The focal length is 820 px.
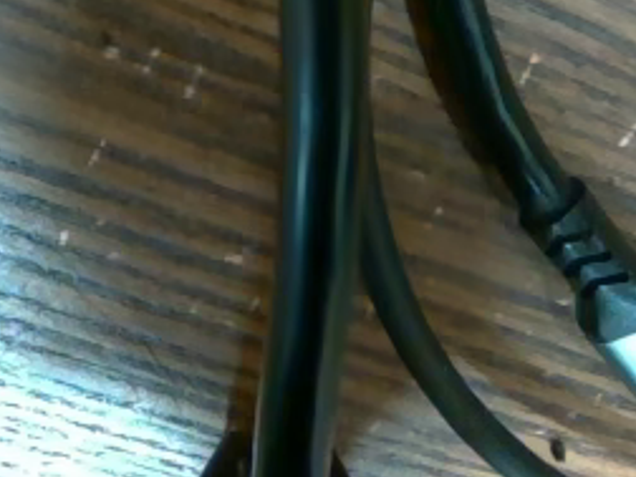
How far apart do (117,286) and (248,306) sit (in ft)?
0.04

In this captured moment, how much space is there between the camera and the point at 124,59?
0.07m

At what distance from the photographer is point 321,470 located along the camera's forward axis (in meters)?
0.08

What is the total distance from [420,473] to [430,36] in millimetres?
53

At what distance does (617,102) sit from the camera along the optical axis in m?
0.08

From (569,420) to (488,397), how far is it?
11 mm

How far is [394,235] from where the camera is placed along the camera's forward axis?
0.275 feet

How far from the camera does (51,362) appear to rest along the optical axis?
0.09 m

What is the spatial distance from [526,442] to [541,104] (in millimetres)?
43

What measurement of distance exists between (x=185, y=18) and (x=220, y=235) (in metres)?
0.02

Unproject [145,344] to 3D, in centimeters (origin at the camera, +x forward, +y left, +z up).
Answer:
(8.8, 1.9, -1.1)

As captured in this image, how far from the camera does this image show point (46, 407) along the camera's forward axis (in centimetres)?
9.1

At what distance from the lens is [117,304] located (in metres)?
0.09

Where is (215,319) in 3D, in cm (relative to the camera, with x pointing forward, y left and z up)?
(8.7, 1.1, -0.8)

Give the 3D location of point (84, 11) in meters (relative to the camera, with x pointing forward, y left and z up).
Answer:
(0.070, 0.020, 0.020)

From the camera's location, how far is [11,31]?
7.0cm

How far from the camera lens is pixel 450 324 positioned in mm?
90

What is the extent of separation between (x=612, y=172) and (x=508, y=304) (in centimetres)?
1.8
